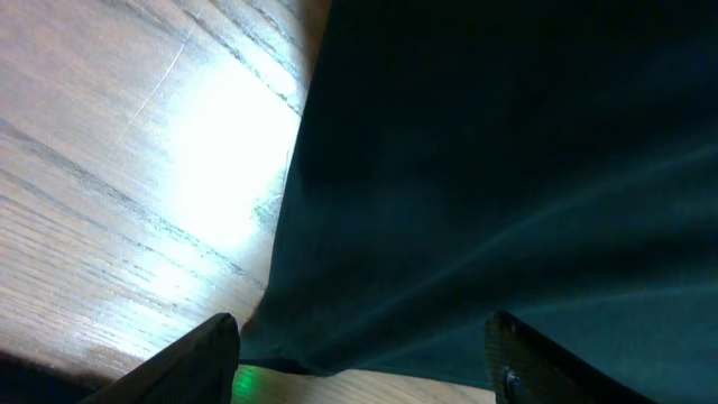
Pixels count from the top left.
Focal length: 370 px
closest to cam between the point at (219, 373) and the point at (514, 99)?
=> point at (219, 373)
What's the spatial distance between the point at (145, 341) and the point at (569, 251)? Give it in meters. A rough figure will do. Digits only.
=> 0.21
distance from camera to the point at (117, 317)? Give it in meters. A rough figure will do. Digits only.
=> 0.17
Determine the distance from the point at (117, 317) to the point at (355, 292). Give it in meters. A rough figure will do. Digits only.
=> 0.12
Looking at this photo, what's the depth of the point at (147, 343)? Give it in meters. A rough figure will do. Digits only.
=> 0.19
